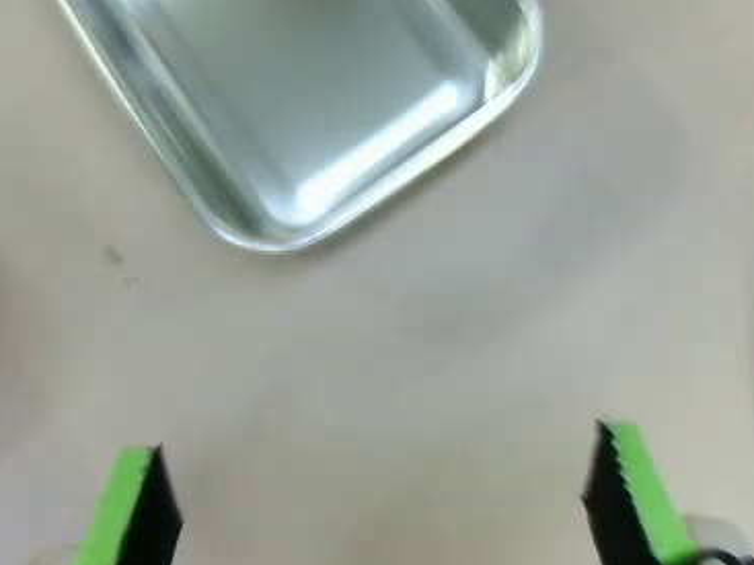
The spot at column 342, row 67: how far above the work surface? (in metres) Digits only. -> 0.000
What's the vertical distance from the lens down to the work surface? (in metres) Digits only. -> 0.276
